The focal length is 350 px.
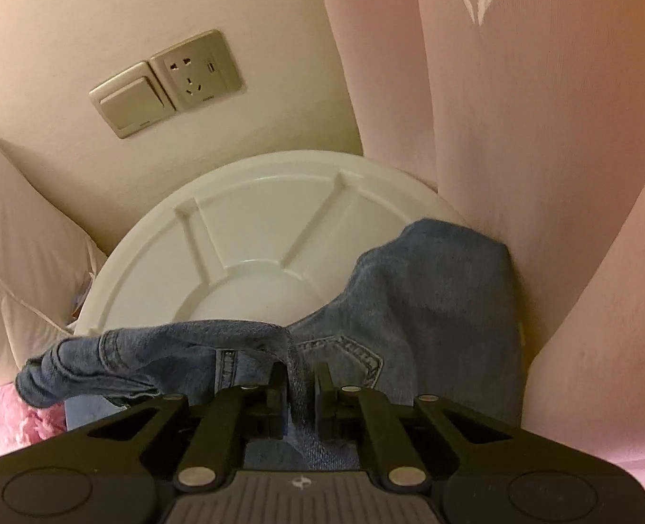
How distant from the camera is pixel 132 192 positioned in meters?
0.48

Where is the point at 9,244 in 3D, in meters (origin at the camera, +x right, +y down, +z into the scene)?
(-0.422, -0.035, 0.338)

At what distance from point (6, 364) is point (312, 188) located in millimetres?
519

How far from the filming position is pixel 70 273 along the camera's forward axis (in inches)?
17.25

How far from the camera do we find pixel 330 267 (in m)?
0.35

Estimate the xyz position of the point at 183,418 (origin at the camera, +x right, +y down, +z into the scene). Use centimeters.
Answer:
(-3.3, 3.8, 7.5)

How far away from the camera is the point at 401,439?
67 millimetres

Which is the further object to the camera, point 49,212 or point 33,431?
point 49,212

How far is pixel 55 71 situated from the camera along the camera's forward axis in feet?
0.94

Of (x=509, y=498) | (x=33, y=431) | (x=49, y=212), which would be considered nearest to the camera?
(x=509, y=498)

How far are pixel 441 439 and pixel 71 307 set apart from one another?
540mm

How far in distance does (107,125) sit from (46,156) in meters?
0.11

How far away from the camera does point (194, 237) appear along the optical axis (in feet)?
1.32

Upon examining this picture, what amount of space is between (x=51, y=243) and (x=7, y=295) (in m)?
0.11

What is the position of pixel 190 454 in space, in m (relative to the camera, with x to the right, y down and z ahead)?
(-0.025, 0.037, 0.058)

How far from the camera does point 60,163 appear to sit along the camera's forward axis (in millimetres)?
392

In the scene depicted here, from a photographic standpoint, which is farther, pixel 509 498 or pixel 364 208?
pixel 364 208

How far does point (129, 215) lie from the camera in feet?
1.67

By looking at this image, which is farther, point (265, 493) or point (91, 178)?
point (91, 178)

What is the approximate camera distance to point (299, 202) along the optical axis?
392 millimetres

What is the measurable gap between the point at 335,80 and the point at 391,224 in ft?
0.65

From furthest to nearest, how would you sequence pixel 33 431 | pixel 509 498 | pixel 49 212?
pixel 49 212 → pixel 33 431 → pixel 509 498

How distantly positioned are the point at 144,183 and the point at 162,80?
0.565 feet
